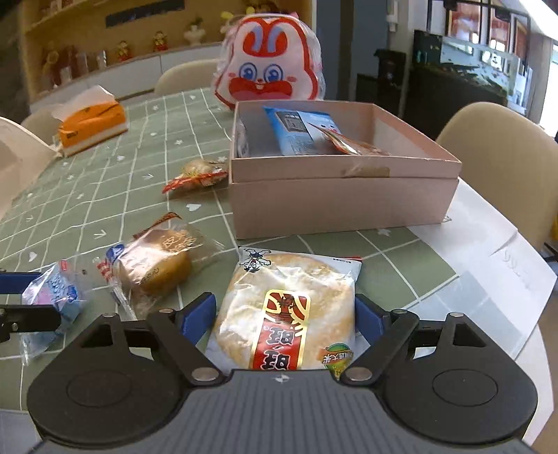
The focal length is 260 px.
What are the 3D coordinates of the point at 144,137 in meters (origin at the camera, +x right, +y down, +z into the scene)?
(-0.256, -0.183, 0.411)

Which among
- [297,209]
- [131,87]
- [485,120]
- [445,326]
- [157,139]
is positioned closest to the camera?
[445,326]

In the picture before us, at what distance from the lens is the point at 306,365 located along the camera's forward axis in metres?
0.10

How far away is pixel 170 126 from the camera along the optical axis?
0.45m

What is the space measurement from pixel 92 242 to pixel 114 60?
1.53 meters

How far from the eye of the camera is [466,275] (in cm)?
17.4

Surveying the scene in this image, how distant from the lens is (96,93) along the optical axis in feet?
1.26

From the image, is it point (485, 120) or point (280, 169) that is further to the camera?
point (485, 120)

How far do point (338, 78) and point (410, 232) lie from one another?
10.046 ft

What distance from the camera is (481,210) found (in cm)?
24.2

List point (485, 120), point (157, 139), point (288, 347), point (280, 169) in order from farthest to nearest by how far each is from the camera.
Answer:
1. point (485, 120)
2. point (157, 139)
3. point (280, 169)
4. point (288, 347)

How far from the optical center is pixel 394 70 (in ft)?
5.80

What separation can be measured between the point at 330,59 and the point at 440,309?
10.221ft

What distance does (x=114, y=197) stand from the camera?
0.848ft

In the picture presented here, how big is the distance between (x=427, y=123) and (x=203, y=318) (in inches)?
90.10

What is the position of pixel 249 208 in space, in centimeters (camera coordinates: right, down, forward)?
(-2.4, -2.0, 18.8)

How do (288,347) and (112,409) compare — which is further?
(288,347)

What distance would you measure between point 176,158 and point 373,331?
0.33 metres

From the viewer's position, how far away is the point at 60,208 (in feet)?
0.81

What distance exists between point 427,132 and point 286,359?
228.3 centimetres

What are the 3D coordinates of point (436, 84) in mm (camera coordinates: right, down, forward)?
(1206, -1184, 1509)

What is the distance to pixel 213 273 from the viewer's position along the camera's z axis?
17.9 cm

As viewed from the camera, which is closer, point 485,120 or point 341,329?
point 341,329
